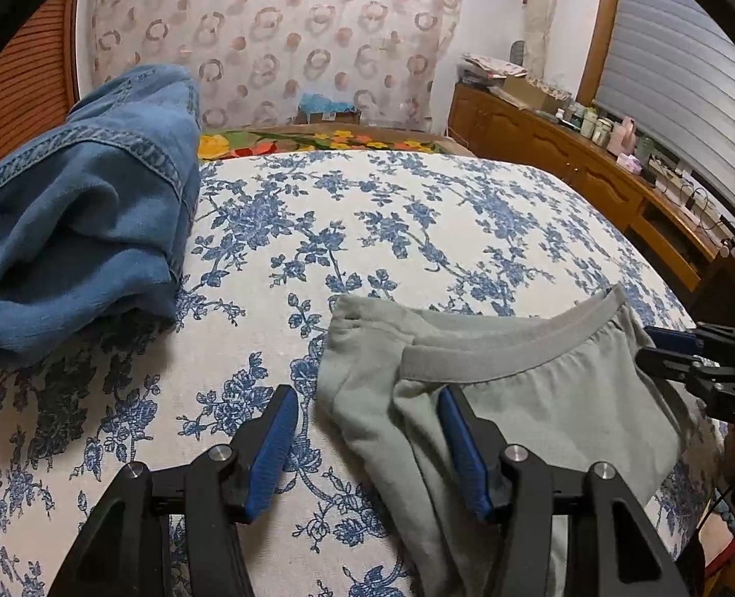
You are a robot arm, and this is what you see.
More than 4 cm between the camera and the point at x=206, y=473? yes
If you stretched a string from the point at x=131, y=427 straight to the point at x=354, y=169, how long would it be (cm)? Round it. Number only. 29
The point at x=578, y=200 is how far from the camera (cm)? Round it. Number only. 38
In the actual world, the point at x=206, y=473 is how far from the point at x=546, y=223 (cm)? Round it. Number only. 35
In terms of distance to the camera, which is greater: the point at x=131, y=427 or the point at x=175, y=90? point at x=175, y=90
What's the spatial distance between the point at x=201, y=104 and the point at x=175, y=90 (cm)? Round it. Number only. 185
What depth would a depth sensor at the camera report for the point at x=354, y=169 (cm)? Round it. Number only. 30
